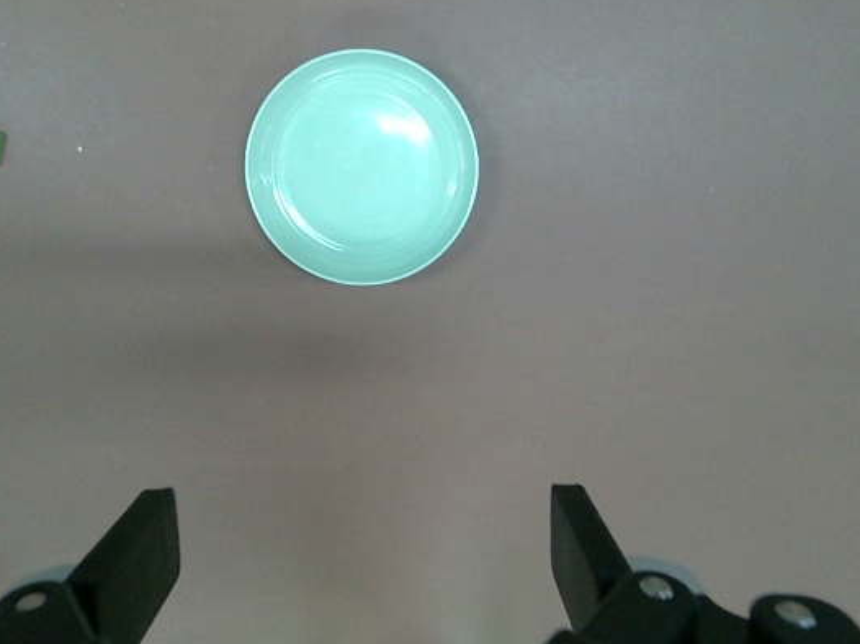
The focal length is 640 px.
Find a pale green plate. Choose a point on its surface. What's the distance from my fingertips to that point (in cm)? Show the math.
Where the fingertips would meet: at (364, 497), depth ≈ 16.4 cm
Pale green plate: at (360, 149), depth ≈ 55.2 cm
Forward = object depth − fingertip depth = 55.2 − 16.4 = 38.8 cm
Right of the fingertips ≈ -2.9 cm
Down from the fingertips ≈ -16.2 cm
Distance = √(forward² + right² + down²) = √(38.8² + (-2.9)² + (-16.2)²) = 42.1 cm
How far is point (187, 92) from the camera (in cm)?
55.3
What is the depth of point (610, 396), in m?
0.590
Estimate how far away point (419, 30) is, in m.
0.538
